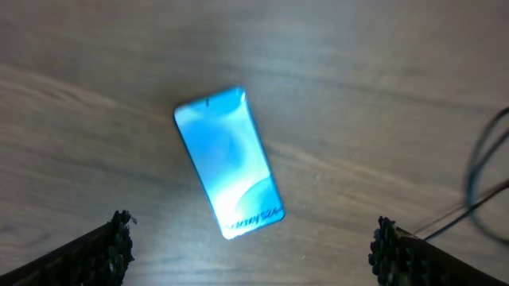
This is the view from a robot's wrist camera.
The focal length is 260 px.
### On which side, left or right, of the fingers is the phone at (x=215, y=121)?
left

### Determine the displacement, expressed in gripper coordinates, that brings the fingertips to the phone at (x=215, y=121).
3.9 cm left / 2.1 cm down / 16.8 cm forward

